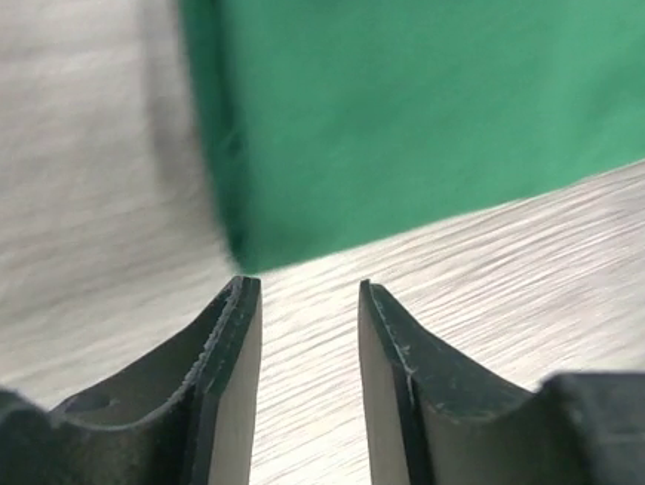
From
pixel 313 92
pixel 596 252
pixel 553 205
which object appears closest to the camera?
pixel 313 92

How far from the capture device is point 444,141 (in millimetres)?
169

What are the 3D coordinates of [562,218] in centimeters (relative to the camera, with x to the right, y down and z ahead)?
(10.5, -1.0, 25.4)

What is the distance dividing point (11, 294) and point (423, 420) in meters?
0.126

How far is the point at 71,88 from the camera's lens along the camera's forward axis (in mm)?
147

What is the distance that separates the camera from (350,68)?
14.8 centimetres

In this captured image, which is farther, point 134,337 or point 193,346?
point 134,337

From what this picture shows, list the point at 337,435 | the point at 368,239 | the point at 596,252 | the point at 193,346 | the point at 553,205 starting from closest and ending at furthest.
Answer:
the point at 193,346
the point at 368,239
the point at 337,435
the point at 553,205
the point at 596,252

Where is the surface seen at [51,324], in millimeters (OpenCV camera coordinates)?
(-75, 22, 160)

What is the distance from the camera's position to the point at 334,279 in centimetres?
20.3

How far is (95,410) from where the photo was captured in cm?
7.2

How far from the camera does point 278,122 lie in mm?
145

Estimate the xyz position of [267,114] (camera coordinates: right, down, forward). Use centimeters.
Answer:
(-1.4, -3.2, 14.3)

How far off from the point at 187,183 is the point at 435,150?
0.072 m

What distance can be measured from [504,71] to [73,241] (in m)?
0.134

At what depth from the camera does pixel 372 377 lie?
0.116 metres

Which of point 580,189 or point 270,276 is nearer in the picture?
point 270,276

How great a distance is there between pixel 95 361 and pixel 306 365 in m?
0.071

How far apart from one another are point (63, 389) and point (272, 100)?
10.1 cm

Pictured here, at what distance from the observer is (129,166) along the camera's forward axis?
159mm

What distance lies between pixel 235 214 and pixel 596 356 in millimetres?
222

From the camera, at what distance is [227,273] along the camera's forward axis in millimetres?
182

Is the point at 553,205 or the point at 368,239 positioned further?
the point at 553,205
